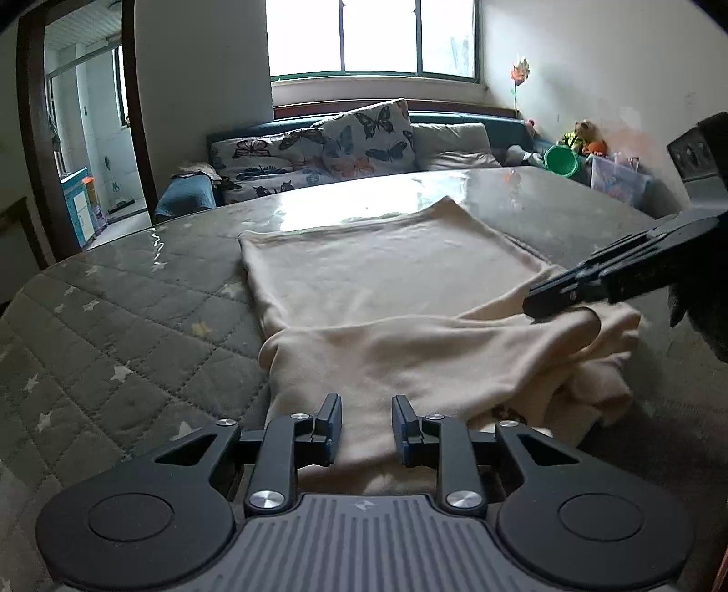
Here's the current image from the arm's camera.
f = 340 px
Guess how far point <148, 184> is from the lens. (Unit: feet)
about 5.3 feet
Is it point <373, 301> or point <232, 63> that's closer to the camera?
point <373, 301>
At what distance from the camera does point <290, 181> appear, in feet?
about 5.1 feet
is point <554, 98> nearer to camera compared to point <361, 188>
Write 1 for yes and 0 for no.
0
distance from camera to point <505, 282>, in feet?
about 1.0 feet
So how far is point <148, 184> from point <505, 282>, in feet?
about 6.8 feet
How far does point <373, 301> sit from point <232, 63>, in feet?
about 6.6 feet
